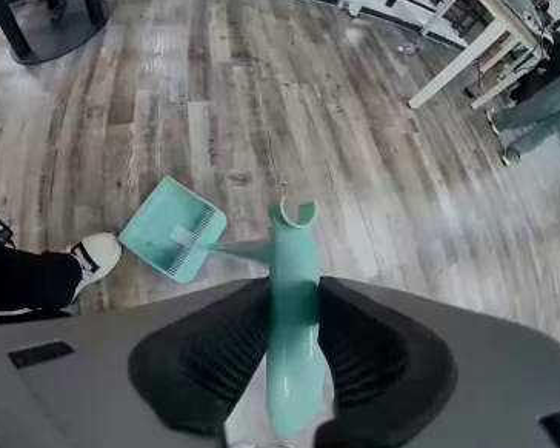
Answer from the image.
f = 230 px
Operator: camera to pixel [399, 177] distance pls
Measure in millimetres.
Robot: 1000 mm
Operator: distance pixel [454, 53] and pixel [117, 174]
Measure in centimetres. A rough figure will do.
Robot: 320 cm
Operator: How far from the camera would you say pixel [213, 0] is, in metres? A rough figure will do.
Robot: 0.91 m
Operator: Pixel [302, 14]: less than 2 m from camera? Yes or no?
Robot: yes
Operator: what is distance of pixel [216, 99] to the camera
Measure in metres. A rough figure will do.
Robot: 0.81 m
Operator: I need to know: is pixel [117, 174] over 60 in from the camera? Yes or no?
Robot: no
